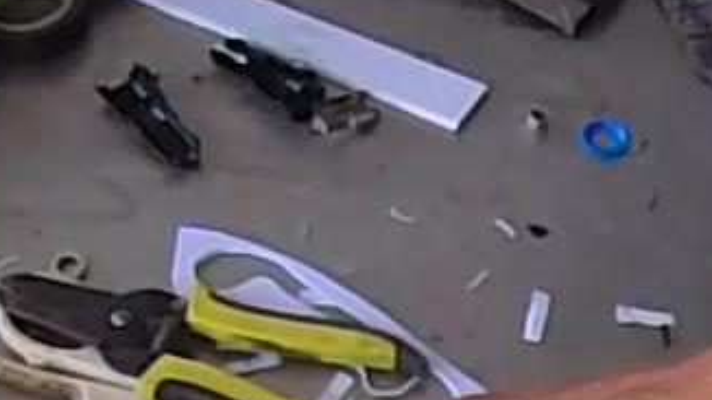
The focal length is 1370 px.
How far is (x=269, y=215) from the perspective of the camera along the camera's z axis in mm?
622

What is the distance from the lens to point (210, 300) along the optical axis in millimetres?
571

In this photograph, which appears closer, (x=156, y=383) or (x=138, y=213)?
(x=156, y=383)

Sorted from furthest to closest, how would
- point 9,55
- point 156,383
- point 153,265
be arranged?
point 9,55 → point 153,265 → point 156,383

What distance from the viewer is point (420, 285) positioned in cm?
59.3

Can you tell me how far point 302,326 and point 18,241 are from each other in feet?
0.454

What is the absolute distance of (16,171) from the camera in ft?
2.070

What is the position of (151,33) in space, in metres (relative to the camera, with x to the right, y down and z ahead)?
(-0.102, -0.083, 0.682)

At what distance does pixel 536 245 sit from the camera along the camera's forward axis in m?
0.610

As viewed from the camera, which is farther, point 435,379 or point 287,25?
point 287,25

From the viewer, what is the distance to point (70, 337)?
1.833 feet

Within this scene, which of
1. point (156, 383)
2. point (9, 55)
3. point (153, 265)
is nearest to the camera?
point (156, 383)

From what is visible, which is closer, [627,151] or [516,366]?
[516,366]

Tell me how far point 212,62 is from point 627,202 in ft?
0.691

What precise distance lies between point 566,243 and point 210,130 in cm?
17.5

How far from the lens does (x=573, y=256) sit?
1.990ft

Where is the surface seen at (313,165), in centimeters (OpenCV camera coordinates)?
(-2.0, -1.6, 63.8)

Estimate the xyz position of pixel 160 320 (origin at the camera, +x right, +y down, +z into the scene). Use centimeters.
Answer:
(-8.0, 4.9, 56.4)

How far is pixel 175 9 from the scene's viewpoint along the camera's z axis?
0.693 m

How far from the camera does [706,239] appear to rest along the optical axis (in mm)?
616

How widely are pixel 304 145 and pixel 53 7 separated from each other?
15.6 cm

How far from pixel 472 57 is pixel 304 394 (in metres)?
0.206

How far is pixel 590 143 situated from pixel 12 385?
28.5 cm
